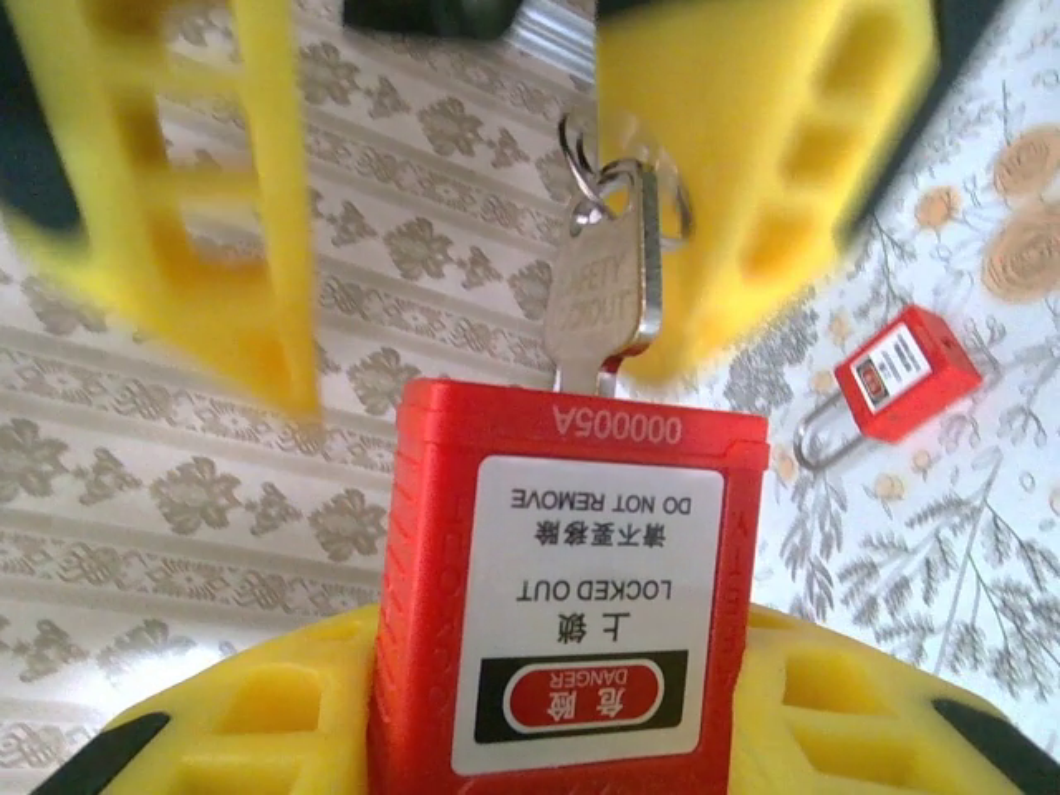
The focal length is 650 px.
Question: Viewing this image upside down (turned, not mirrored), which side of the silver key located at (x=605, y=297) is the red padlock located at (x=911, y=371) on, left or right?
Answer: left

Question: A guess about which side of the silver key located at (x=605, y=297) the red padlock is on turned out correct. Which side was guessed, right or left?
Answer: right

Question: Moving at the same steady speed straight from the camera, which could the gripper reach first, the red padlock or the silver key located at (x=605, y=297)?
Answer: the silver key

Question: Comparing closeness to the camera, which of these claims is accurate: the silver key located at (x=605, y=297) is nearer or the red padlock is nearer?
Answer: the silver key is nearer

